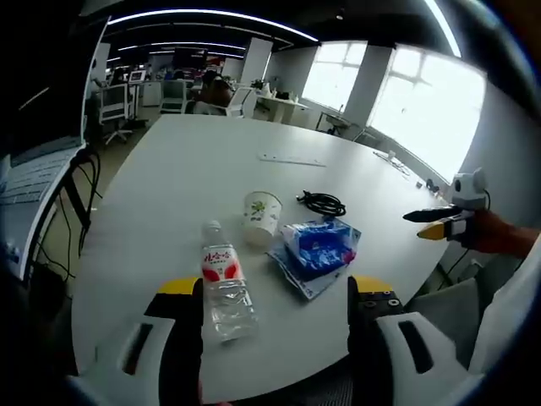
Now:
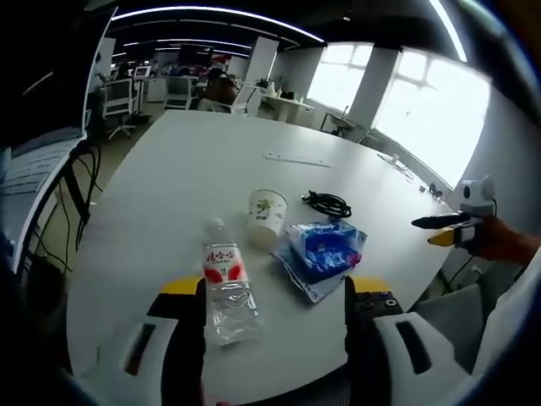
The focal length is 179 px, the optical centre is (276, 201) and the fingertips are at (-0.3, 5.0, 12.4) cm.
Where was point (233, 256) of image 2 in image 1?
[229, 256]
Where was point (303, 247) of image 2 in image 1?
[296, 246]
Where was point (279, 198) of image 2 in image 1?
[273, 199]
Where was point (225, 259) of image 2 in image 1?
[221, 259]
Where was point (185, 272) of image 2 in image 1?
[183, 274]
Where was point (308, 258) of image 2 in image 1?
[302, 256]
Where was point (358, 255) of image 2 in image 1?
[353, 252]
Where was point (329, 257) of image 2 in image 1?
[323, 255]
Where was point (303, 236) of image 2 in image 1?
[297, 235]
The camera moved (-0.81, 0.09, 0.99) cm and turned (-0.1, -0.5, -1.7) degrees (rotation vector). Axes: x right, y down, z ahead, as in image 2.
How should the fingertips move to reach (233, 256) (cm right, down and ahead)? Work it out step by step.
In image 1: (229, 256)
Lens distortion: small
Without the rotation = (229, 256) rotated by (0.1, 0.5, 1.7) degrees = (229, 254)
Parallax in x = 229 − 233 = -4 px, too small to triangulate
Depth by eye ≈ 20.2 cm
Right of the camera ≈ -5.1 cm
Down from the camera ≈ 6.5 cm
From the fingertips = (right, down, depth) − fingertips = (-5.1, 6.5, 20.2) − (-0.3, 5.0, 12.4) = (-4.8, 1.5, 7.8) cm
Would the fingertips close on that exact spot? no
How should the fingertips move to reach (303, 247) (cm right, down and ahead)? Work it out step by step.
In image 1: (296, 246)
Lens distortion: small
Without the rotation = (296, 246) rotated by (0.1, 0.5, 1.7) degrees = (296, 246)
Parallax in x = 296 − 303 = -7 px, too small to triangulate
Depth by eye ≈ 26.0 cm
Right of the camera = (x − centre x) × depth / focal length = (303 − 276) × 26.0 / 179 = 3.9 cm
Down from the camera = (y − centre y) × depth / focal length = (247 − 201) × 26.0 / 179 = 6.7 cm
From the fingertips = (right, down, depth) − fingertips = (3.9, 6.7, 26.0) − (-0.3, 5.0, 12.4) = (4.2, 1.7, 13.6) cm
Would the fingertips close on that exact spot? no
